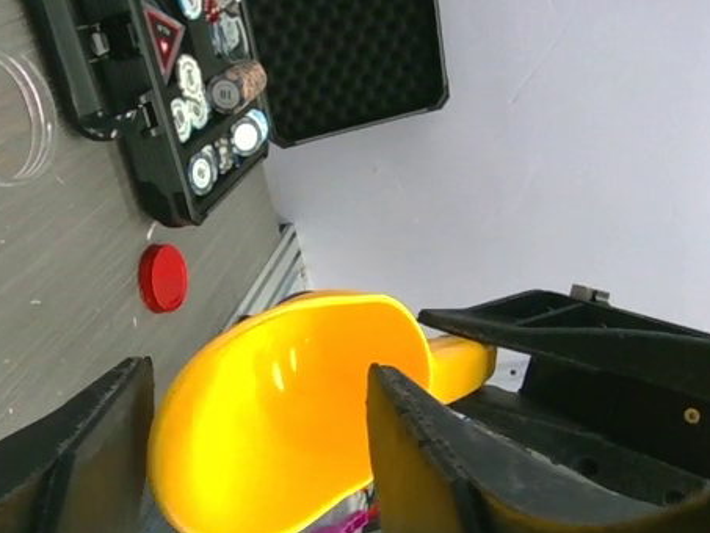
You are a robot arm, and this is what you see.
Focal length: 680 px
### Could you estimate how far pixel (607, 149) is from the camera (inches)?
about 32.4 in

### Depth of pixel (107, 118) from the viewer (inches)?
about 19.9 in

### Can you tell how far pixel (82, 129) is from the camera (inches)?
about 19.5 in

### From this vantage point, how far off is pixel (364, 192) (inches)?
about 35.8 in

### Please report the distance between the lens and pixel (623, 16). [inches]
about 29.5 in

